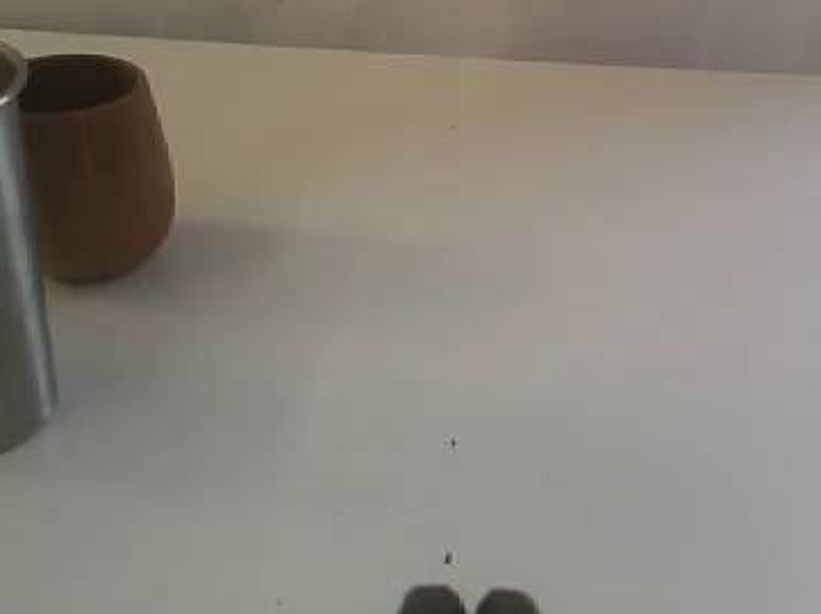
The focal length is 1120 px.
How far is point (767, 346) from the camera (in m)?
0.437
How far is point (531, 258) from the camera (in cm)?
49.0
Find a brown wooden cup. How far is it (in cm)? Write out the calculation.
Position in the image: (103, 185)
Opposite edges: (86, 56), (113, 275)
Apparent size = sqrt((113 - 86)^2 + (275 - 56)^2) = 221 px
Actual size ≈ 9.1 cm
Distance = focal length * actual size / apparent size = 1120 * 9.1 / 221 = 46.1 cm
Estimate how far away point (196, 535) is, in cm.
34.2
